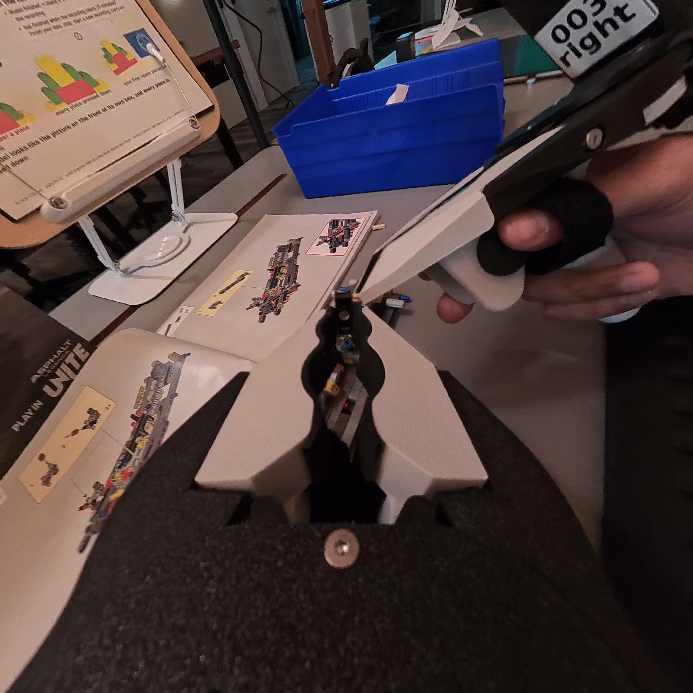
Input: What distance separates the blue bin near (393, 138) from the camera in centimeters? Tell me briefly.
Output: About 36 centimetres.
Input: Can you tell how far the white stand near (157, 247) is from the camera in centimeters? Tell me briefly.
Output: About 47 centimetres.
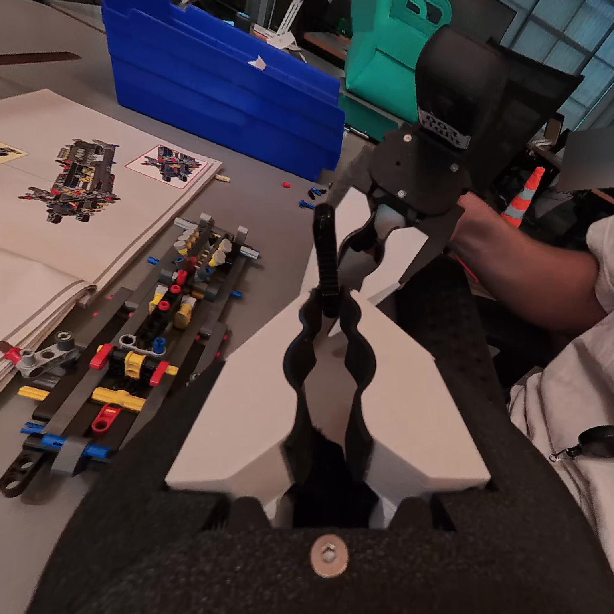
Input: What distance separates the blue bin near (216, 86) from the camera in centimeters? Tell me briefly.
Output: About 42 centimetres.
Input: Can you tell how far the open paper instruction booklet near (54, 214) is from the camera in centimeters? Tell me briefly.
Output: About 26 centimetres.
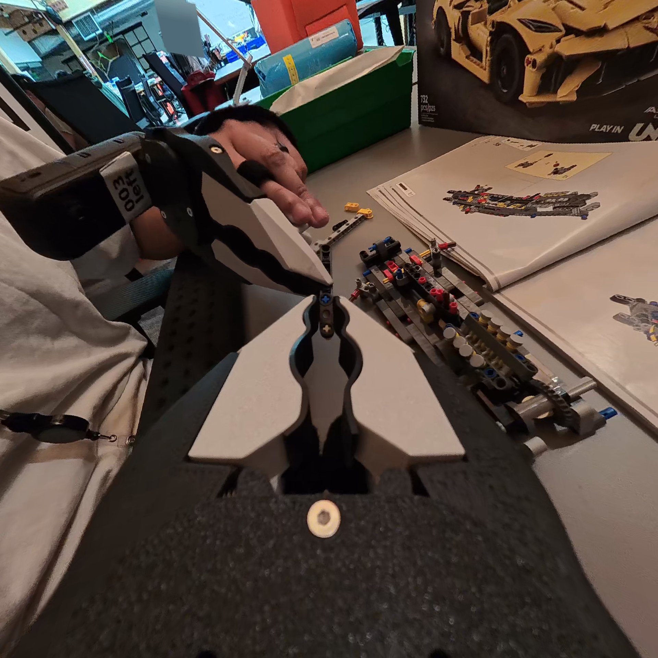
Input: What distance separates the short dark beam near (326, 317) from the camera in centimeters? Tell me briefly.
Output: About 14 centimetres.
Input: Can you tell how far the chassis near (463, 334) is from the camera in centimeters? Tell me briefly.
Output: About 19 centimetres.
